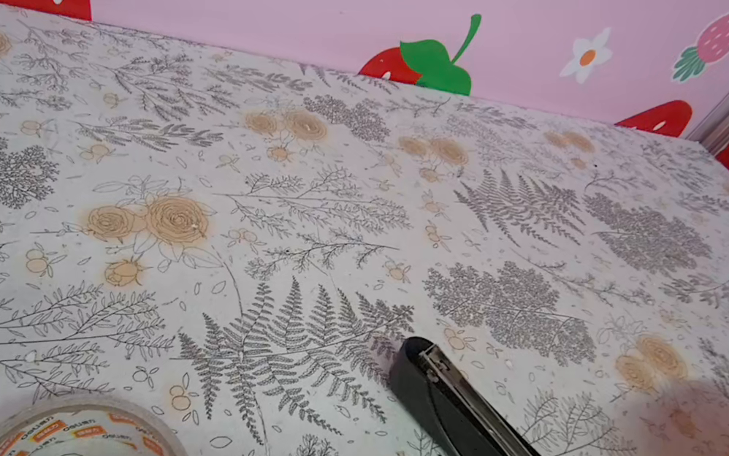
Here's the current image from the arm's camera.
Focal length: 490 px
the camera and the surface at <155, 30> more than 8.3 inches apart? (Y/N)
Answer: Y
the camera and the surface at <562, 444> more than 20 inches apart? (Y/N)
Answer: N
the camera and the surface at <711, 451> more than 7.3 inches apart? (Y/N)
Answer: Y
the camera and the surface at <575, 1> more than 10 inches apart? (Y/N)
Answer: Y
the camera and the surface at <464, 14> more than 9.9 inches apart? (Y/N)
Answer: Y
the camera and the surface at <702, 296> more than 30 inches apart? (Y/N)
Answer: N
